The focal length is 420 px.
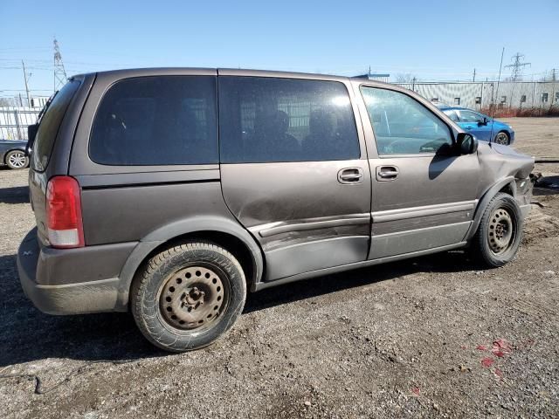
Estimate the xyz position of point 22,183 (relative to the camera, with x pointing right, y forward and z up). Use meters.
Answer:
(-6.15, 10.04, 0.62)

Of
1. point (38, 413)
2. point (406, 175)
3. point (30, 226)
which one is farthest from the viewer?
point (30, 226)

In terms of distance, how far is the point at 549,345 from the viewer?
2.82m

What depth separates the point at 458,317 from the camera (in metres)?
3.25

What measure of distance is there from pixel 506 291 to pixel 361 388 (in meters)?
1.99

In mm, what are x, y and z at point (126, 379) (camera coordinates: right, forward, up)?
(-936, 2564, -1037)

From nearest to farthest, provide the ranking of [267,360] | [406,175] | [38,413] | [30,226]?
1. [38,413]
2. [267,360]
3. [406,175]
4. [30,226]

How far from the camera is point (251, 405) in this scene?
2309 mm

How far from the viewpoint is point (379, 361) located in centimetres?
268

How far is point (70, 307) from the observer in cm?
253

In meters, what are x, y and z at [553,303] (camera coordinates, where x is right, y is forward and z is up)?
(2.24, 3.43, -0.77)

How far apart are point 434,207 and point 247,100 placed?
1896mm

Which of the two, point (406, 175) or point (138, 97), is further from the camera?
point (406, 175)

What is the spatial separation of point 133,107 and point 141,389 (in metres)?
1.71

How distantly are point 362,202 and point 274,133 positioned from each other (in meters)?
0.90

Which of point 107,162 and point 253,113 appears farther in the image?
point 253,113

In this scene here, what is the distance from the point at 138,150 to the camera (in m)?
2.60

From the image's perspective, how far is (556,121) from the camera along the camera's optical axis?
32.7 metres

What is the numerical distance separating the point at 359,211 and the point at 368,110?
2.75 ft

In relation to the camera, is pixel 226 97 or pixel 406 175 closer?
pixel 226 97

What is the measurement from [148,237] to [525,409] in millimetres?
2321

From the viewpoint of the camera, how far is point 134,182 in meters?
2.55

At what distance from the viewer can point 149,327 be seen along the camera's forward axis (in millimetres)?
2699
